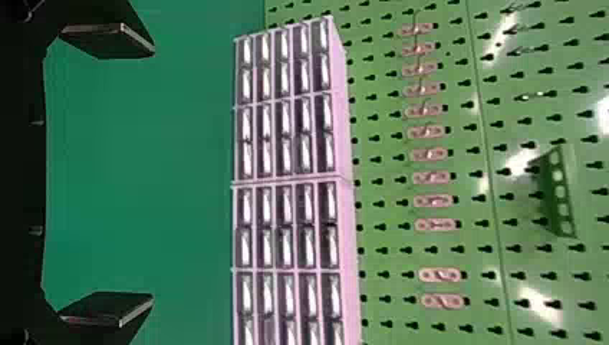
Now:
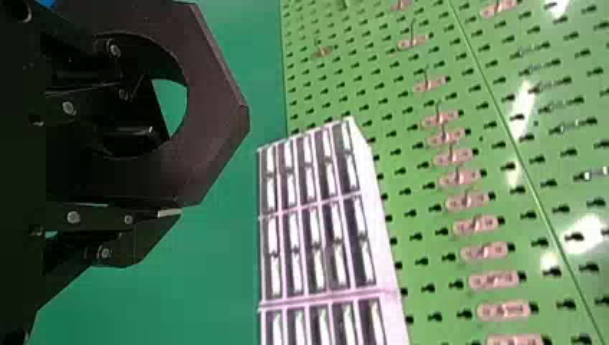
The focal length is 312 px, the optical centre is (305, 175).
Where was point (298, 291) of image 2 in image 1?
[267, 173]
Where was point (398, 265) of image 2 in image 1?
[355, 160]
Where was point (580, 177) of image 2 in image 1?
[519, 98]
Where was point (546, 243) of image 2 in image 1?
[478, 152]
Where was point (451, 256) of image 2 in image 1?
[401, 156]
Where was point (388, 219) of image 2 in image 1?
[352, 120]
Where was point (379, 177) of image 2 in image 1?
[350, 81]
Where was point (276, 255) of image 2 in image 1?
[249, 141]
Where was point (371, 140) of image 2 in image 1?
[347, 43]
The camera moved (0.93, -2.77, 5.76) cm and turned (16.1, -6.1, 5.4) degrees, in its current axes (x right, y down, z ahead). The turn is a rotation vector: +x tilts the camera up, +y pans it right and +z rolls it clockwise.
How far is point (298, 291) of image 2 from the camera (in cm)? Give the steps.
Match in image 1: (267, 173)
Lens distortion: small
Corrected for the turn = (267, 173) rotated by (-16.1, 6.1, -5.4) degrees = (304, 265)
Shift in y = 265 - 291 = -26 px
Pixels from centre = 265 - 175 = 90 px
Depth = (focal length * move down - pixels from centre * move ahead) / shift = (312 * (-2.77) - 90 * 5.76) / (-26) = (-864.24 - 518.4) / (-26) = -1382.64 / (-26) = 53.2 cm
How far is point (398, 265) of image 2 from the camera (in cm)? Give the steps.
Match in image 1: (355, 160)
Lens distortion: small
Corrected for the turn = (355, 160) rotated by (-16.1, 6.1, -5.4) degrees = (394, 243)
Shift in y = 243 - 265 = -22 px
Pixels from centre = 243 - 175 = 68 px
Depth = (focal length * move down - pixels from centre * move ahead) / shift = (312 * (-2.77) - 68 * 5.76) / (-22) = (-864.24 - 391.68) / (-22) = -1255.92 / (-22) = 57.1 cm
